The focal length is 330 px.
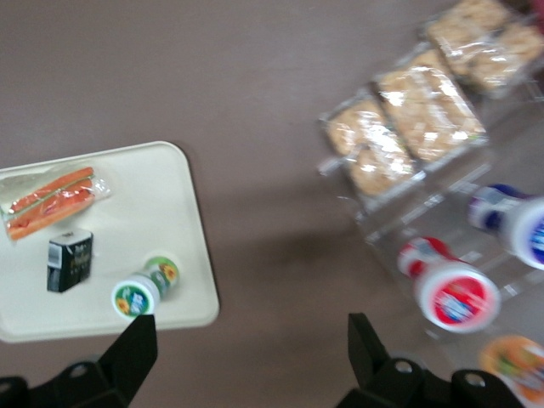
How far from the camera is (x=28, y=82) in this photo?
431 mm

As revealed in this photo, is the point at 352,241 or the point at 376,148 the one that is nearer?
the point at 376,148

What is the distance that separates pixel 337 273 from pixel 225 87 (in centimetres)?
28.3

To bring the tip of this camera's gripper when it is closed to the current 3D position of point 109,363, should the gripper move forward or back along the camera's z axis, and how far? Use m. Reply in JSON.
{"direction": "back", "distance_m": 0.050}

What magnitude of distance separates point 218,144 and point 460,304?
31.6cm

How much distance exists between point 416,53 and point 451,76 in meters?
0.06

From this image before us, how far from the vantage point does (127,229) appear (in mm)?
462

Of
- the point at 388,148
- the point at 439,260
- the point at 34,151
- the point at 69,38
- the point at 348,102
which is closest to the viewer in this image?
the point at 439,260

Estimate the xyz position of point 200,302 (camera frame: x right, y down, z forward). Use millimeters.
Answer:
(-110, 142, 474)

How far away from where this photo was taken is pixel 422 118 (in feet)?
1.14

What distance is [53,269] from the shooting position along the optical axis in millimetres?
426

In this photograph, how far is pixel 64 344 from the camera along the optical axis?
0.52 metres

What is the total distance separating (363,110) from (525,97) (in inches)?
7.48

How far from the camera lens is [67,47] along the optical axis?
0.41m

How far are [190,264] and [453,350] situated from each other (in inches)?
15.19

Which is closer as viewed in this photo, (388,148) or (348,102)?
(388,148)

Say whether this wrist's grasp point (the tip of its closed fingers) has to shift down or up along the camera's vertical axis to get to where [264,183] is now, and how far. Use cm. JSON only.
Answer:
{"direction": "up", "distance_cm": 8.1}

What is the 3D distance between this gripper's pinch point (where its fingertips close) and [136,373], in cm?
5.5

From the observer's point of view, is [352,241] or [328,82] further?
[352,241]

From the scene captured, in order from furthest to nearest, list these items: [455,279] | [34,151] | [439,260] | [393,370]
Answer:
[34,151] > [439,260] > [455,279] > [393,370]

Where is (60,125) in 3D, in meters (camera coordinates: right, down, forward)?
(-0.291, -0.107, 0.439)

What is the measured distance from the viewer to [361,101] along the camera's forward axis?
36.0 cm

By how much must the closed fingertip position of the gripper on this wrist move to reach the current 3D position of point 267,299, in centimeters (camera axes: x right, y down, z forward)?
(-0.2, 8.2, 31.0)

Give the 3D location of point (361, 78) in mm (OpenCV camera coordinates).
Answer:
(102, -149, 386)

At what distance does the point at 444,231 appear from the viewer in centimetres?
41.1

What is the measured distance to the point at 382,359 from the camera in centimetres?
10.4

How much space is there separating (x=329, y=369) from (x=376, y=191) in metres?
0.29
